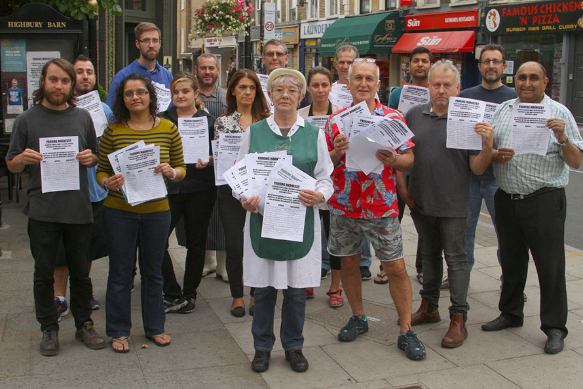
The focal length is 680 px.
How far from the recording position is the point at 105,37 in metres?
11.4

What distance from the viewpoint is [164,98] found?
621 centimetres

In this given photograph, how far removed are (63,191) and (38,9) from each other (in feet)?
20.2

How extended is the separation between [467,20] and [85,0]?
736 inches

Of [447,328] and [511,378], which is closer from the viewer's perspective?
[511,378]

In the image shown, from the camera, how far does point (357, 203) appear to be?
4.80 meters

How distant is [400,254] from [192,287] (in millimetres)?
1957

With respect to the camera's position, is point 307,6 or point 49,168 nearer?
point 49,168

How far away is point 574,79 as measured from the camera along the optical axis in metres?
21.8

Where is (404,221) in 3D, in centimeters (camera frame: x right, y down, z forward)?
(160, 38, 954)

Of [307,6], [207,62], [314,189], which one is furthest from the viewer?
[307,6]

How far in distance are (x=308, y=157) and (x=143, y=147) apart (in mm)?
1112

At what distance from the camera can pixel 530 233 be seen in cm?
497

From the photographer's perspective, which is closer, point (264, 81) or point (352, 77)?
point (352, 77)

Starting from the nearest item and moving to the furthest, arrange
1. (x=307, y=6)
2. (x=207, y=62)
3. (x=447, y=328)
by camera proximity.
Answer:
(x=447, y=328) < (x=207, y=62) < (x=307, y=6)

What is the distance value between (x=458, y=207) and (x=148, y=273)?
7.56 ft

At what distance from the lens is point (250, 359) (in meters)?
4.72

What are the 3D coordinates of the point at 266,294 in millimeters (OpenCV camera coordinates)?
(-169, 670, 4516)

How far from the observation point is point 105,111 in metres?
5.51

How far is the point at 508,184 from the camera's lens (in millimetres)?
5004

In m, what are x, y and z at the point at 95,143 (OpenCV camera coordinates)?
(-1.41, -0.36, 4.88)

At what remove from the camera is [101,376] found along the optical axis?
436 cm

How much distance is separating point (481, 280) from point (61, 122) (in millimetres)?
4243
